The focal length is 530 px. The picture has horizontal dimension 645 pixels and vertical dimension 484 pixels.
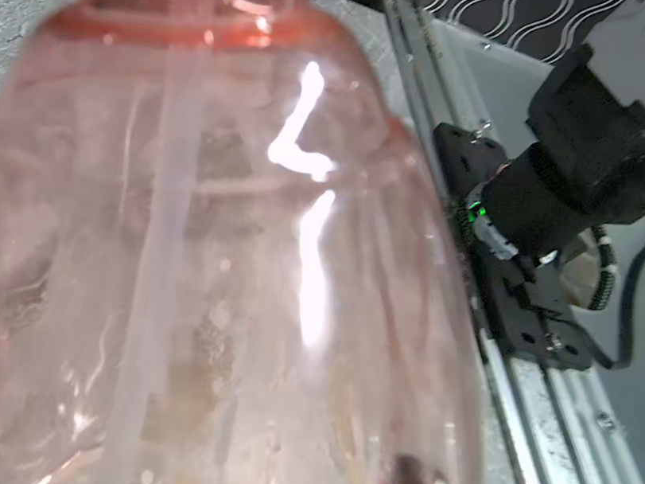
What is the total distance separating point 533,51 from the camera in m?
0.693

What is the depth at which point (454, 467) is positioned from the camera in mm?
286

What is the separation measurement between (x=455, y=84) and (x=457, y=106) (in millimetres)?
34

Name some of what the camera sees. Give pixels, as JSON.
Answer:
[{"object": "dip tube", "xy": [157, 241]}]

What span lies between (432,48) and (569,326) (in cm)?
29.9

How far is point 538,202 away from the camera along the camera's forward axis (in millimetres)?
404

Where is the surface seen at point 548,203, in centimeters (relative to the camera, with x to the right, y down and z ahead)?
(14.1, -2.7, 40.0)

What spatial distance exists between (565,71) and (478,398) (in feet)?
0.641

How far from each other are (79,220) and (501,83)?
2.048ft

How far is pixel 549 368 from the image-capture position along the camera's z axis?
0.407 meters

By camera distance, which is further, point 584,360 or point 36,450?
point 584,360

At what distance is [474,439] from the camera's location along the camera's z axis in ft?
1.035

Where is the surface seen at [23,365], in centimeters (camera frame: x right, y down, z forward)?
(-3.5, 1.4, 5.7)

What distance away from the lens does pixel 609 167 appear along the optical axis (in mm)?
351

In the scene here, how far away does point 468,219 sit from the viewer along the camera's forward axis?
44.2cm

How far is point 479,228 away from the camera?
1.415 feet
